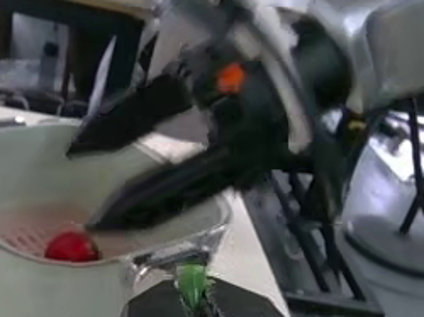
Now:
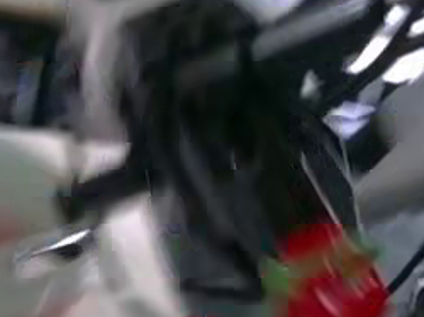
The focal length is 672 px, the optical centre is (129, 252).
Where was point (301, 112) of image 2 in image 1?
moved
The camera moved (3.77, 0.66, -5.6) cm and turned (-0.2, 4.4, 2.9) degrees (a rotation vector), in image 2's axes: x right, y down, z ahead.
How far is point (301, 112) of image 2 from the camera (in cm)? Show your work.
Match in image 1: it moved, so can't triangulate
Depth ~ 16.6 cm
